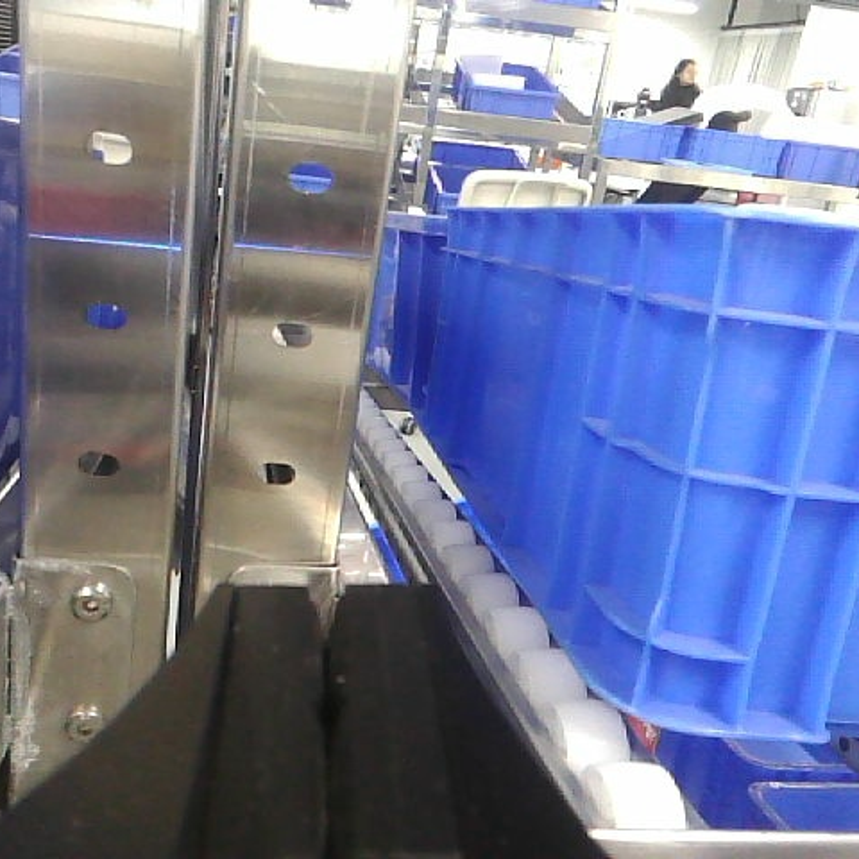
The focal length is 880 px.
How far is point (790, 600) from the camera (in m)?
0.27
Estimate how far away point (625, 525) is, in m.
0.30
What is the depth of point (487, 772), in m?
0.07
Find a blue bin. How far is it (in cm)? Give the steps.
Location: (666, 389)
Endpoints: (664, 208), (664, 727)
Apparent size = 727 - 208 = 519 px
True size ≈ 16.0 cm
Depth = focal length * true size / apparent size = 880 * 16.0 / 519 = 27.1 cm
